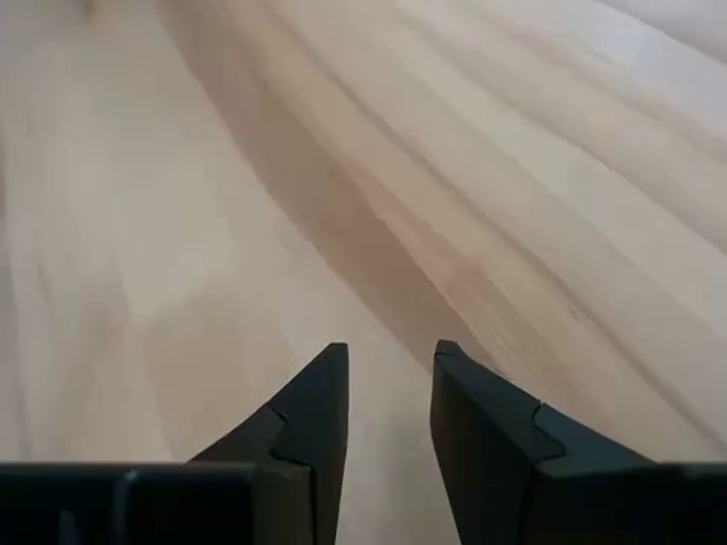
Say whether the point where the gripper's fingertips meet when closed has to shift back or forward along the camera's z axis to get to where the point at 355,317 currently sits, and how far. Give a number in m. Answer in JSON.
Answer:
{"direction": "forward", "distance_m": 0.040}

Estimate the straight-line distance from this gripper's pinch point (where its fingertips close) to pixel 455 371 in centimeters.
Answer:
2.3

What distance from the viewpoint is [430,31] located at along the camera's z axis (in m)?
0.208

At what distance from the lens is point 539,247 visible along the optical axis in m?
0.144

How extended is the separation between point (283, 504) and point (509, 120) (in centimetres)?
15.9

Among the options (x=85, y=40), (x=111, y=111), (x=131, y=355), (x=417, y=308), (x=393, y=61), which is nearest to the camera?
(x=417, y=308)

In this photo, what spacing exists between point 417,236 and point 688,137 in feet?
0.278

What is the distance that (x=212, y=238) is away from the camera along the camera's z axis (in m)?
0.183

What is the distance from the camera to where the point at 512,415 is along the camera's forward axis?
0.072 m

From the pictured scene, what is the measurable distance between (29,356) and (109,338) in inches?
1.43

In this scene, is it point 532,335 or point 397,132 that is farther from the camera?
point 397,132

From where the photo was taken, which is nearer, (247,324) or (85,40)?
(247,324)

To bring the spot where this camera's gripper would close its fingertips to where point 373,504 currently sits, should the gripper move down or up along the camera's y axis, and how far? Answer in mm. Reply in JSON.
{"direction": "down", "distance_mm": 38}

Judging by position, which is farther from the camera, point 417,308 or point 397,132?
point 397,132

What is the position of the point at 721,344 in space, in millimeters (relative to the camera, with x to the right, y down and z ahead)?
(84, 17, 118)

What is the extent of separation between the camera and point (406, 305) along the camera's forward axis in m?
0.146

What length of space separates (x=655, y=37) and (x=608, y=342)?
115 mm

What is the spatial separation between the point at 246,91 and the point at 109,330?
12.2 cm

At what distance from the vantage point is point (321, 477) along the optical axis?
62 mm

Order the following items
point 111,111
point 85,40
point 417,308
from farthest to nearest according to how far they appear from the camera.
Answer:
point 85,40 → point 111,111 → point 417,308

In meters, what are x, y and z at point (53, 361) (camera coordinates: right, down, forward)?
(-0.114, 0.033, 0.175)

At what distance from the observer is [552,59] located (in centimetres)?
18.0

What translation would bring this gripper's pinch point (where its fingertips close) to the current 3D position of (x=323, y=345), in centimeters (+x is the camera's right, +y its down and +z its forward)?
(-1.8, 0.3, 3.8)

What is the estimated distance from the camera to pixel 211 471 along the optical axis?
0.034 meters

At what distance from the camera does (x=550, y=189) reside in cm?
15.3

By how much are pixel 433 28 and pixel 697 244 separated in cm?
13.5

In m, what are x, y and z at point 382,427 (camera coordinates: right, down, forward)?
(0.005, 0.041, 0.130)
